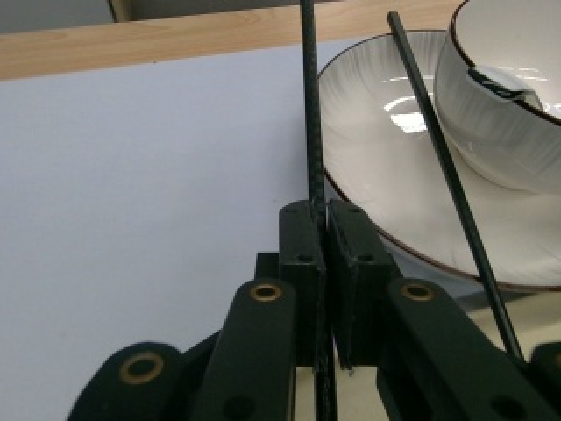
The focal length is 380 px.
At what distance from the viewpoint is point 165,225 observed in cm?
19.0

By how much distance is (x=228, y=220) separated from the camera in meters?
0.194

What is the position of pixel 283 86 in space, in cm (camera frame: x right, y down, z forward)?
(0.2, -8.4, 25.7)

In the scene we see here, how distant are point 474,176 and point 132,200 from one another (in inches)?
7.22

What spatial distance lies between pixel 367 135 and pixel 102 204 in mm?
150

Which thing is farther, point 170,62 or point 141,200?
point 170,62

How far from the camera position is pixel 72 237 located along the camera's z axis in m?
0.184

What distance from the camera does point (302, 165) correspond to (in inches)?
8.55

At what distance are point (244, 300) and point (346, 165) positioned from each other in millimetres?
149

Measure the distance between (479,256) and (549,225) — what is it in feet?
0.240

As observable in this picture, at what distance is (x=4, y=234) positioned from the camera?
18.3cm

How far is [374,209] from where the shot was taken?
0.189m

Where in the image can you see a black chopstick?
(312, 123)

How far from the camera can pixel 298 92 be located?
0.254 m

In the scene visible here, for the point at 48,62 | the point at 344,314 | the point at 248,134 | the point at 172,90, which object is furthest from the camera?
the point at 48,62

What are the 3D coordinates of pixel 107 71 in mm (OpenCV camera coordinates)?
(-119, -96, 259)

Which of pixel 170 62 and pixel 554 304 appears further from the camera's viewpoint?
pixel 170 62

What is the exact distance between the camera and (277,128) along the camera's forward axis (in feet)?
0.767
